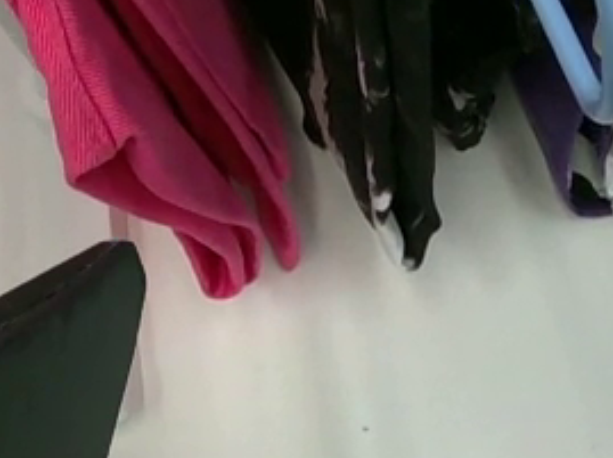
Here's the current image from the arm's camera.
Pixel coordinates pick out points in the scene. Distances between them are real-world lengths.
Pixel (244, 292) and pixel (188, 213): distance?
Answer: Somewhere around 0.112 m.
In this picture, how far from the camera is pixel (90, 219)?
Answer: I'd say 0.464 m.
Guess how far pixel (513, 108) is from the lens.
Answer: Approximately 0.428 m.
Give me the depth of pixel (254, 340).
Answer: That's 0.416 m.
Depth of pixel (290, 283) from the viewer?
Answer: Its depth is about 0.423 m.
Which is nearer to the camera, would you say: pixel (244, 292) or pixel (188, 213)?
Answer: Pixel (188, 213) sits closer.
